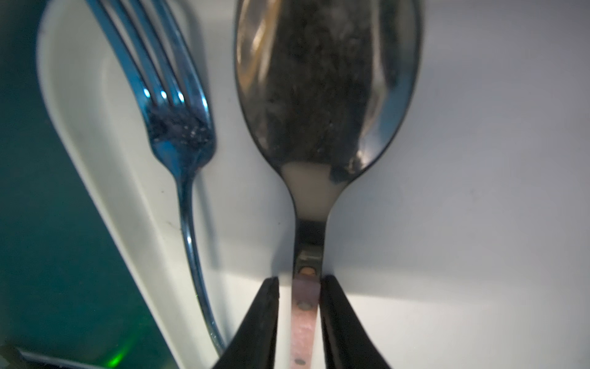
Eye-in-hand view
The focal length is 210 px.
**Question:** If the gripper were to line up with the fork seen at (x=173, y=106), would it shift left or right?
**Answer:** left

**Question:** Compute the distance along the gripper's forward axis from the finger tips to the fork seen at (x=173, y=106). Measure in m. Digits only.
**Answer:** 0.008

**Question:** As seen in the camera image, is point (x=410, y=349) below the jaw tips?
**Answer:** yes

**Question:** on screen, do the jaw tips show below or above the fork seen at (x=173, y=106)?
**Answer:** below

